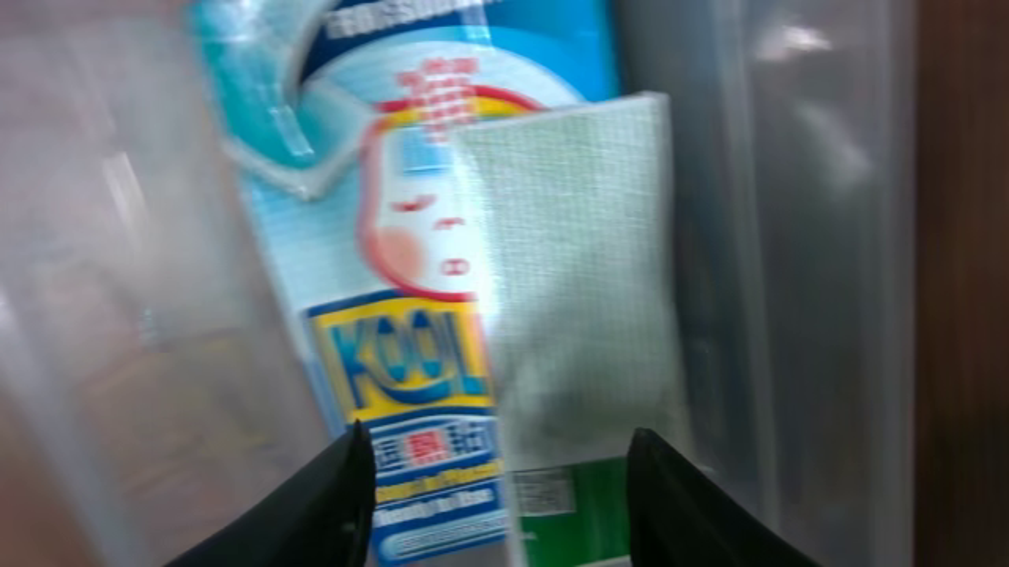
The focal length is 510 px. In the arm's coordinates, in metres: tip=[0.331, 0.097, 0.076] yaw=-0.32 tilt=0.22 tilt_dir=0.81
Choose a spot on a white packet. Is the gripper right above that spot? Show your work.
White packet: pixel (576, 268)
Where the gripper would land: (487, 392)
Offset right in the picture ≈ 0.020 m
Offset up in the picture ≈ 0.031 m
Picture right, in the arm's axes = (cos(yaw), sin(yaw)) = (cos(-0.32), sin(-0.32)) = (0.949, -0.315)
Picture up, in the arm's axes = (-sin(yaw), cos(yaw)) = (0.315, 0.949)
Move = offset right * picture right + offset up * picture up = 0.020 * (0.949, -0.315) + 0.031 * (0.315, 0.949) = (0.029, 0.023) m
New position = tip + move = (0.331, 0.097) + (0.029, 0.023) = (0.360, 0.120) m
Length of the move = sqrt(0.029^2 + 0.023^2) = 0.037 m
Lined up (within 0.02 m)? 0.037 >= 0.02, so no
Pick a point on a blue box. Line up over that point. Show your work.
Blue box: pixel (402, 370)
Where the gripper would land: (487, 392)
Offset right in the picture ≈ -0.024 m
Offset up in the picture ≈ -0.005 m (as if seen from straight overhead; perspective puts the point's pixel above the landing spot)
Picture right, in the arm's axes = (cos(yaw), sin(yaw)) = (cos(-0.32), sin(-0.32)) = (0.949, -0.315)
Picture up, in the arm's axes = (-sin(yaw), cos(yaw)) = (0.315, 0.949)
Move = offset right * picture right + offset up * picture up = -0.024 * (0.949, -0.315) + (-0.005) * (0.315, 0.949) = (-0.024, 0.003) m
New position = tip + move = (0.331, 0.097) + (-0.024, 0.003) = (0.307, 0.100) m
Length of the move = sqrt((-0.024)^2 + 0.003^2) = 0.024 m
Lined up to begin with (within 0.02 m)? 0.024 >= 0.02, so no
